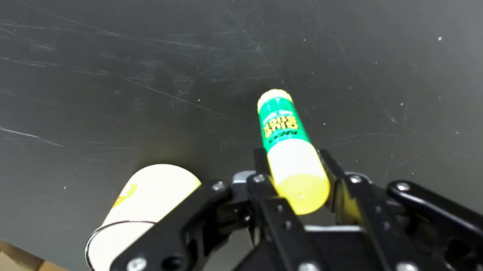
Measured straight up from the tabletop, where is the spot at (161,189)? Its height is 45 millimeters.
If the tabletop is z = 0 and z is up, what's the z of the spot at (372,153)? Its height is 0 millimeters.
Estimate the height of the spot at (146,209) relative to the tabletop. It's 75 millimeters up.
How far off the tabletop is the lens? It's 239 millimeters up.
